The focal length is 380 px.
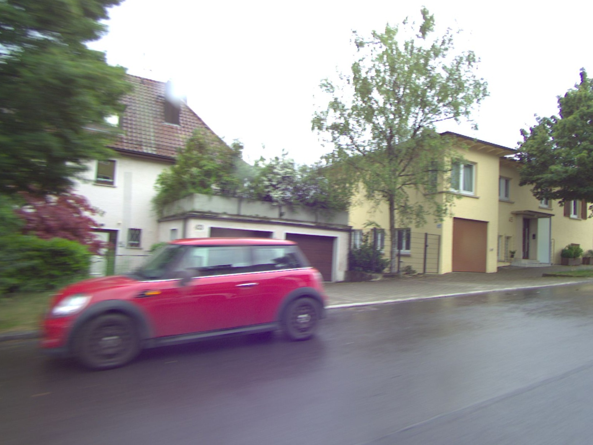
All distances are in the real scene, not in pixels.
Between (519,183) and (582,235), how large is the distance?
686 centimetres

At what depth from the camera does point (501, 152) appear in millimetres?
18031

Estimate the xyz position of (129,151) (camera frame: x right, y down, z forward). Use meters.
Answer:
(-7.55, -3.09, 17.02)

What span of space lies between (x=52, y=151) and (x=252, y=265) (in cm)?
345

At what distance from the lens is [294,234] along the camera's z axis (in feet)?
49.4

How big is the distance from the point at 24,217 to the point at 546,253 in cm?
2301

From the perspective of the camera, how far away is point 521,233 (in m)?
20.7

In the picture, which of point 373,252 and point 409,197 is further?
point 409,197

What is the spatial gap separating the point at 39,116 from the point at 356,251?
12062 mm

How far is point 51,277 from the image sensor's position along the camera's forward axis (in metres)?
9.24

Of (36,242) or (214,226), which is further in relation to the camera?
(214,226)

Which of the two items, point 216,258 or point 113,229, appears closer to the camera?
point 216,258

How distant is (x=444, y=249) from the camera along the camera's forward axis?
53.5ft

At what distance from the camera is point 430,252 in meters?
16.5

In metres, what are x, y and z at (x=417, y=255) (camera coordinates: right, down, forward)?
(5.53, 1.46, 17.31)

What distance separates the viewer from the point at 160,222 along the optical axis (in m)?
17.2

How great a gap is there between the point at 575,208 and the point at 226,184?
2210 cm

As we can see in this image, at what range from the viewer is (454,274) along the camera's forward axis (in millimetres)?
14797

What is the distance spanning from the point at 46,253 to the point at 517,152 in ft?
62.1

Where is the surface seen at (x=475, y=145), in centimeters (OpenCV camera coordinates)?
(814, -337, 1719)

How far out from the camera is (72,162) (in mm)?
6509

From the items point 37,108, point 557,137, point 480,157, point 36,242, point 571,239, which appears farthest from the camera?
point 571,239

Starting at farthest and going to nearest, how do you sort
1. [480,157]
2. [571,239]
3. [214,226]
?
[571,239] > [480,157] > [214,226]
